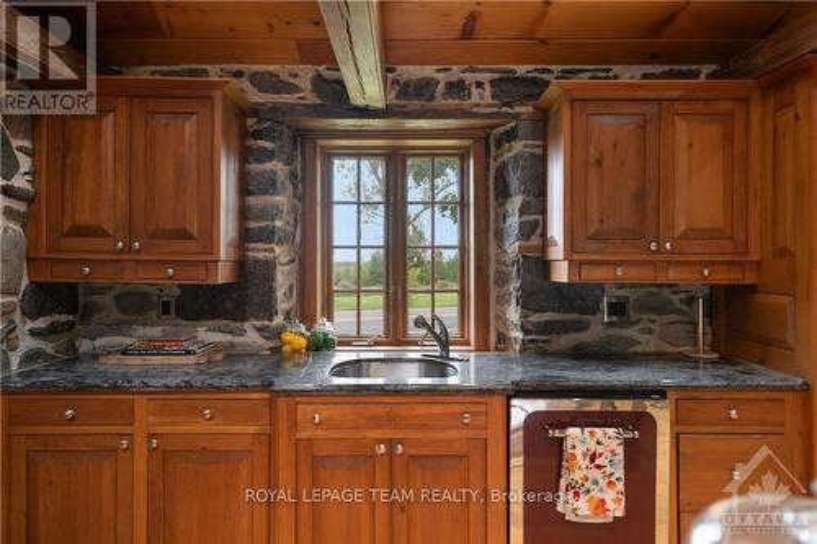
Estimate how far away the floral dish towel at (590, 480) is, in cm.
209.2
